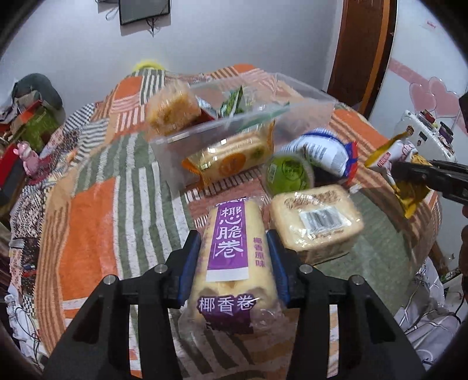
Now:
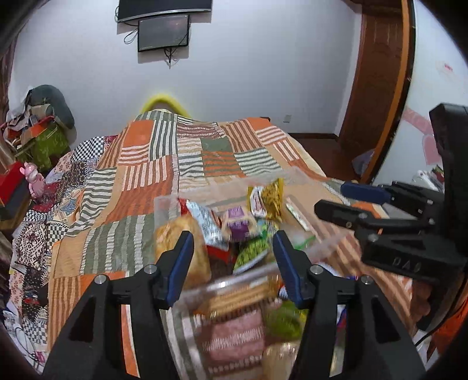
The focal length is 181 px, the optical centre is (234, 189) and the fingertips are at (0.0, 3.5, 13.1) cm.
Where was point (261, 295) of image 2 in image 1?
[255, 143]
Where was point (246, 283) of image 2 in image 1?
[237, 130]
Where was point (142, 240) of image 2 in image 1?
[135, 147]
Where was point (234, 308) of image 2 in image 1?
[227, 156]
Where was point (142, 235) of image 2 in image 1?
[135, 143]
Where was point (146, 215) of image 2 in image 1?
[139, 132]
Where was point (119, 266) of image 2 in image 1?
[110, 174]
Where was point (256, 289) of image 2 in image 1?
[248, 135]
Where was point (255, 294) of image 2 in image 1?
[247, 139]
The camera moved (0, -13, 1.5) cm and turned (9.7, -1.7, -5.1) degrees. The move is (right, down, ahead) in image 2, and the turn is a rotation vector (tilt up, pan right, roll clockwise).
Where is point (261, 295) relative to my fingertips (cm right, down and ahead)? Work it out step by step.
In image 1: (255, 143)
Lens distortion: too large to triangulate
Depth ~ 17.0 cm
Right of the camera ~ 3.0 cm
Down from the camera ~ 11.5 cm
Offset = (right, down, depth) - fingertips = (3.0, 11.5, 17.0) - (0.0, 3.5, 13.1) = (3.0, 8.0, 3.9) cm
Between the fingers? no
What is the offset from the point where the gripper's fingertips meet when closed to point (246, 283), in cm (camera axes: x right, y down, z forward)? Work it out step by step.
In image 1: (237, 130)
Lens distortion: too large to triangulate
Depth ~ 17.0 cm
Right of the camera ~ 1.3 cm
Down from the camera ~ 9.8 cm
Offset = (right, down, depth) - fingertips = (1.3, 9.8, 17.0) - (0.0, 3.5, 13.1) = (1.3, 6.3, 3.9) cm
Between the fingers? no
